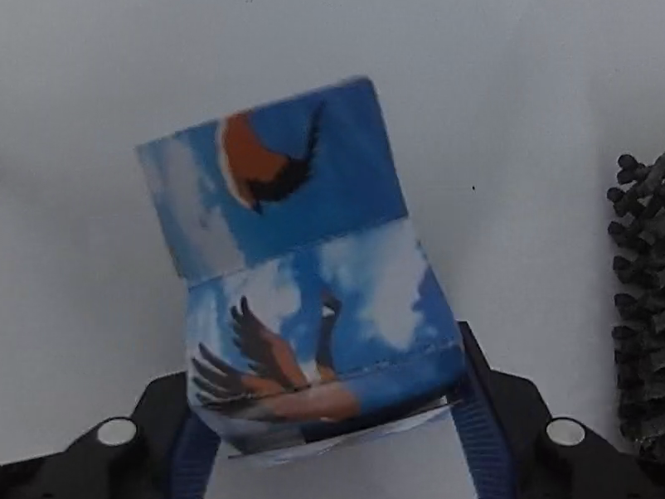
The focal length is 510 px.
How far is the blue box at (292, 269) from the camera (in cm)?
9.7
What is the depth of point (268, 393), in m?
0.081
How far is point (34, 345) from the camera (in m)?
0.123
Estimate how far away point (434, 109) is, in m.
0.141
